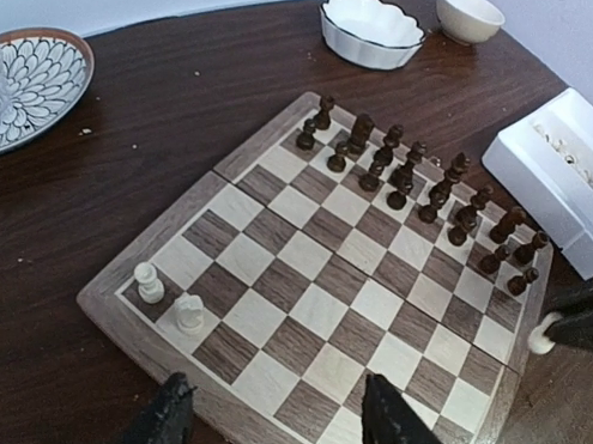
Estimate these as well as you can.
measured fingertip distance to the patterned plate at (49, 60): 44.2 centimeters
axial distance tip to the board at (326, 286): 15.2 centimeters
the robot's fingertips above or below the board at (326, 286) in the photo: below
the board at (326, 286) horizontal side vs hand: right
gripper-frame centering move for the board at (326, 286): right: 3.2 centimeters, down: 8.6 centimeters
